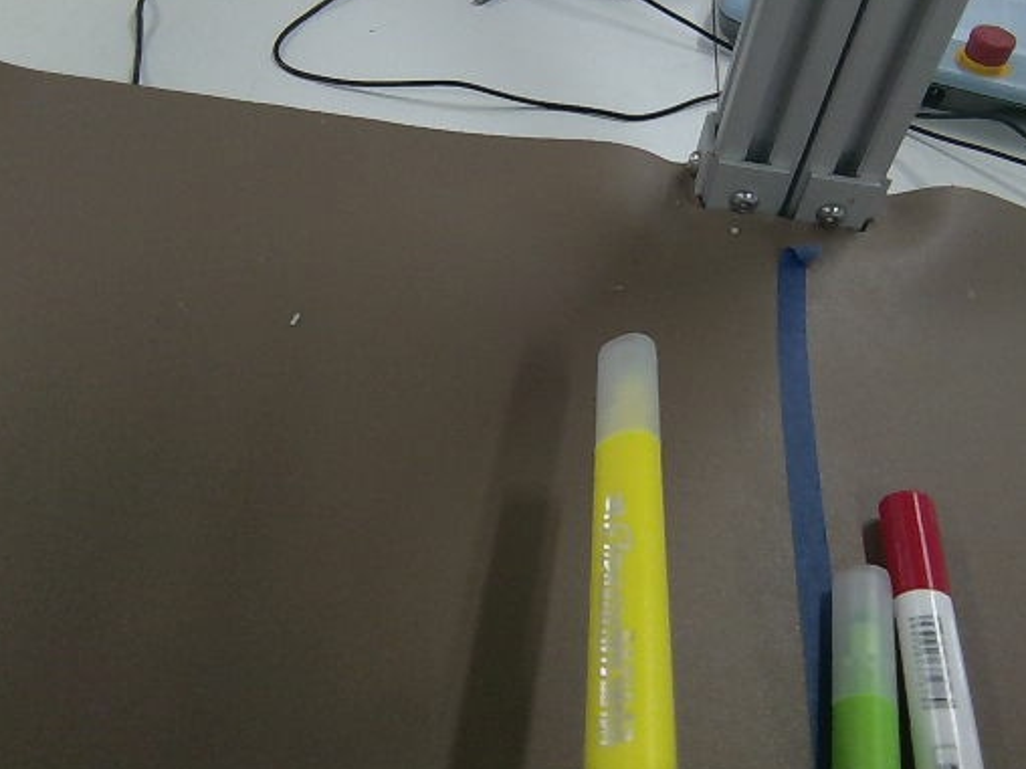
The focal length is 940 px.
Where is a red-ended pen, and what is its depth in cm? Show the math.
Pixel: (942, 725)
Edges: (900, 659), (960, 648)
Apparent size = sqrt((960 - 900)^2 + (659 - 648)^2) = 61 px
Actual size: about 1.5 cm
Depth = focal length * actual size / apparent size = 940 * 1.5 / 61 = 23.1 cm
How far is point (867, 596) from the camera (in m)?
0.244
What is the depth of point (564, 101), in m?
0.590
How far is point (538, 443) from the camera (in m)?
0.276
